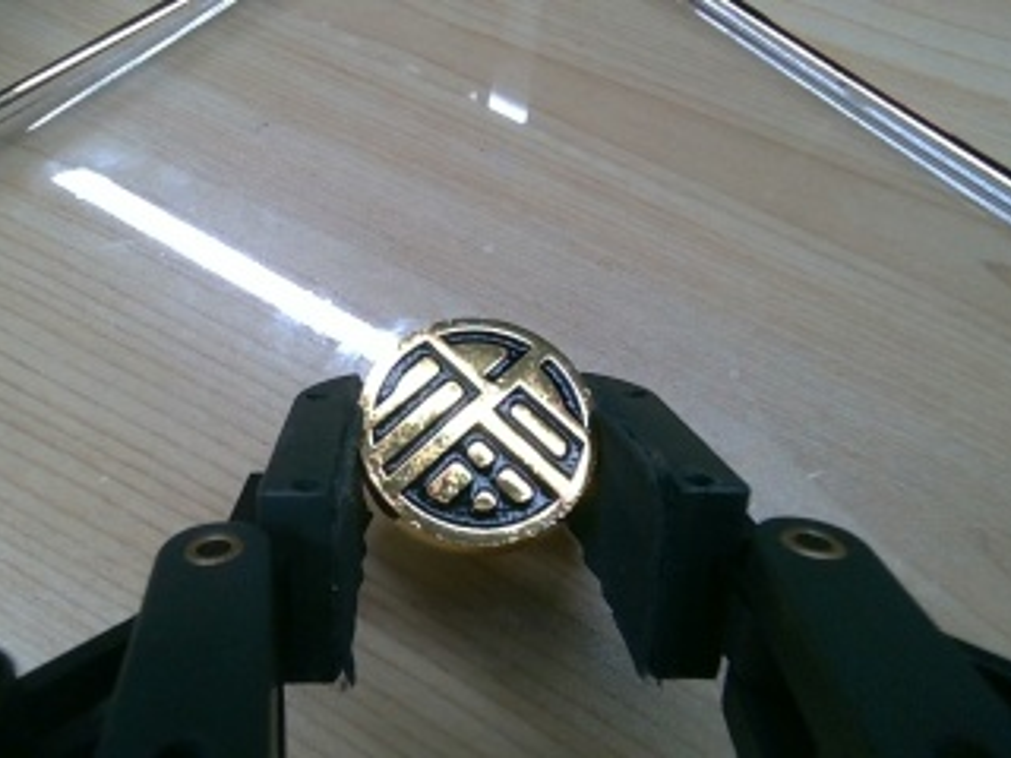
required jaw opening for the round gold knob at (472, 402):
3.0 centimeters
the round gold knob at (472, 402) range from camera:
9.2 centimeters
